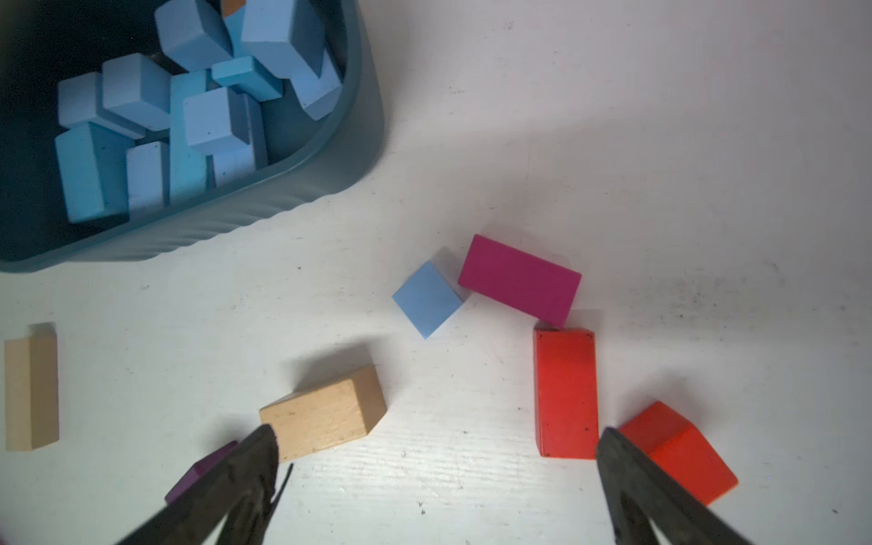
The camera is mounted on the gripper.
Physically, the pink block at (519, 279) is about 6.0 centimeters in length.
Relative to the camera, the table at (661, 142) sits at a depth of 17.1 centimeters.
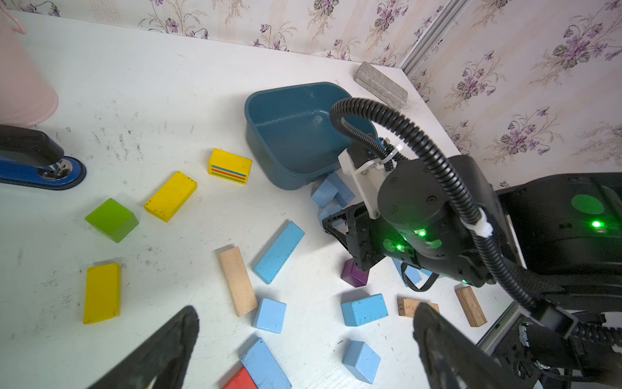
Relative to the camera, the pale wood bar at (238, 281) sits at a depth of 27.0 centimeters.
